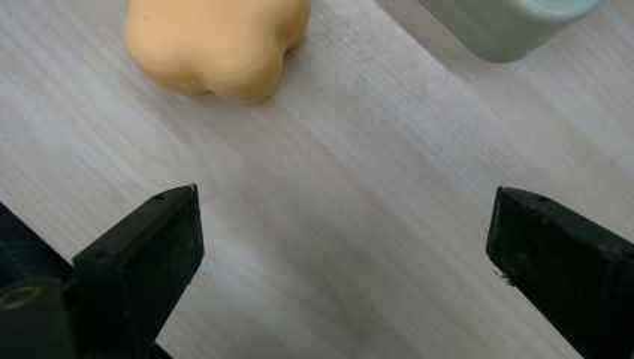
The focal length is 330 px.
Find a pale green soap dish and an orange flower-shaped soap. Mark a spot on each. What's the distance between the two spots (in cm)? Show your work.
Pale green soap dish: pixel (500, 27), depth ≈ 11.8 cm
Orange flower-shaped soap: pixel (208, 45), depth ≈ 10.1 cm
Offset across the image ≈ 10.1 cm
Depth offset = 11.8 − 10.1 = 1.7 cm
Distance = √(offset across the image² + depth offset²) = √(10.1² + 1.7²) = 10.2 cm
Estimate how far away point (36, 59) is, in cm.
13.4
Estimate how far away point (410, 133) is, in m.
0.138
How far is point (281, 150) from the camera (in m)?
0.137
